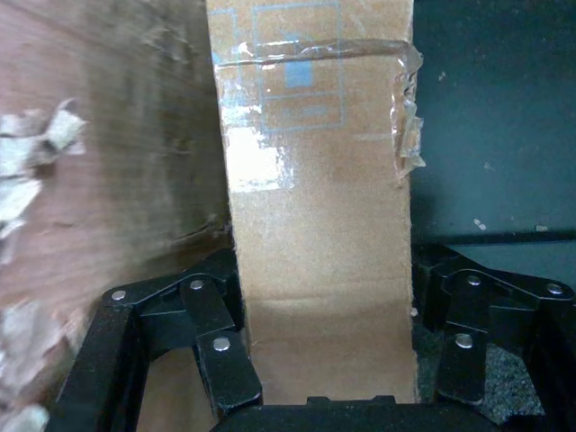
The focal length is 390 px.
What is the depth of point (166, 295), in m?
0.118
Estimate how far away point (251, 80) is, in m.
0.115
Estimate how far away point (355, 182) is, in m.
0.118
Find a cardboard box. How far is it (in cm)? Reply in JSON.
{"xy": [314, 58], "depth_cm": 11.3}
